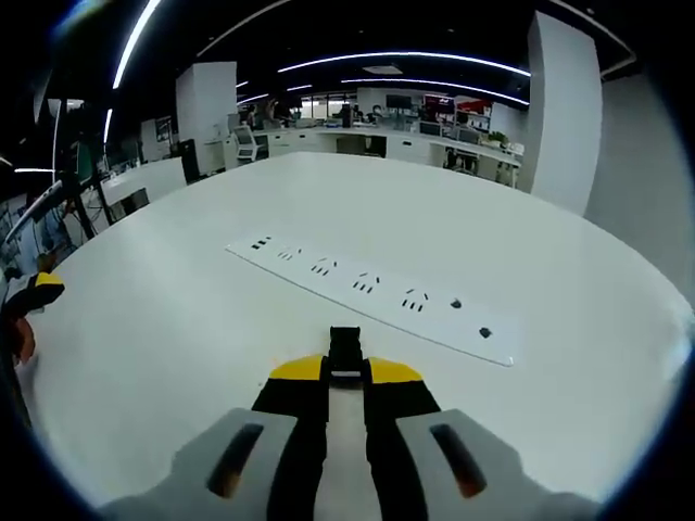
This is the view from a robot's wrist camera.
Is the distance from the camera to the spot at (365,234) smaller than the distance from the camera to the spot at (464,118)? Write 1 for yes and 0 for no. 1
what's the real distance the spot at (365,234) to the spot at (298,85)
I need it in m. 5.602 metres.
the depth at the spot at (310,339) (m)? 0.142 metres.
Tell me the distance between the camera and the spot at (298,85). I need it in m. 4.049 metres.
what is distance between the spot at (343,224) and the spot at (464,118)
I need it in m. 4.170 metres.
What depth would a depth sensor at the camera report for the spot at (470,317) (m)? 0.153 metres.
